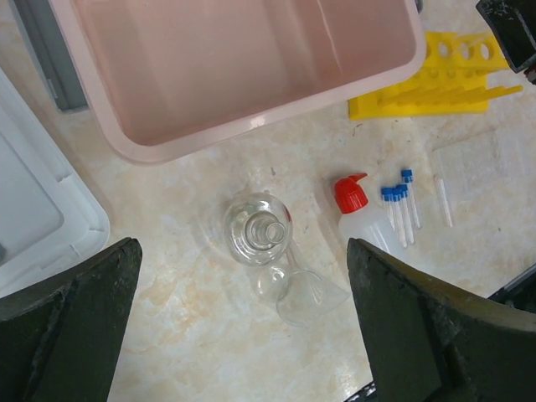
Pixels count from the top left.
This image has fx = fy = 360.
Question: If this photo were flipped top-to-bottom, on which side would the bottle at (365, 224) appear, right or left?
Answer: right

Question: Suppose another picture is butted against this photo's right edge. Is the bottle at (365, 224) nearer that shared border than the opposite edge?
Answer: yes

